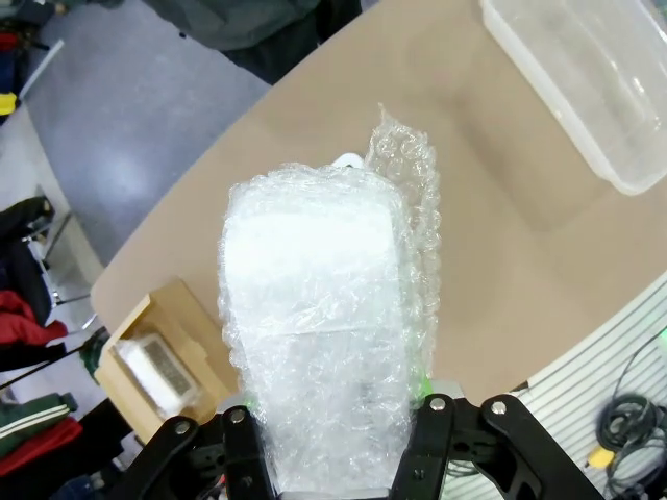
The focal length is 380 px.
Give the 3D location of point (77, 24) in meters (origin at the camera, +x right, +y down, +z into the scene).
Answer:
(-1.599, -1.433, 1.617)

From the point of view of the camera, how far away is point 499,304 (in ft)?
1.694

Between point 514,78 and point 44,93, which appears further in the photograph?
point 44,93

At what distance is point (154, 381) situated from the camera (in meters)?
0.595

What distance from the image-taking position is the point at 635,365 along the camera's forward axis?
0.594 meters

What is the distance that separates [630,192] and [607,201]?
103 mm

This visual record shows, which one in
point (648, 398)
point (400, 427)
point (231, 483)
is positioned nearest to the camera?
point (231, 483)

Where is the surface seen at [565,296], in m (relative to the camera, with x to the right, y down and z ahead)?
(0.340, 0.060, 0.490)

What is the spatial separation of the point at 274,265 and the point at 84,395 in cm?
275.1

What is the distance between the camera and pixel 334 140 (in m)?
0.525

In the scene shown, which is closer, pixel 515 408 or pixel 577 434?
pixel 515 408

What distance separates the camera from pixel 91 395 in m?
2.023

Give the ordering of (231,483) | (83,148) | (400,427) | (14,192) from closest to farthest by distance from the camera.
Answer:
(231,483)
(400,427)
(83,148)
(14,192)

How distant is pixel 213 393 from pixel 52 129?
83.57 inches

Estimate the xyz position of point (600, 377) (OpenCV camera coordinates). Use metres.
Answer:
(0.548, 0.251, 0.621)

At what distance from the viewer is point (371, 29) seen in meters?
0.481

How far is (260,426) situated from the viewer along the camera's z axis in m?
0.104

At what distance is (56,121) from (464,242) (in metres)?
2.371

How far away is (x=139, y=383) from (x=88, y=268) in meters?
1.637

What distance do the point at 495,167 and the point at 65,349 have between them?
7.580 feet

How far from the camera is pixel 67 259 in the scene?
1.883 meters

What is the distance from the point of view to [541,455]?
0.076 metres

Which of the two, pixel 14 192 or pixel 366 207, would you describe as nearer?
pixel 366 207
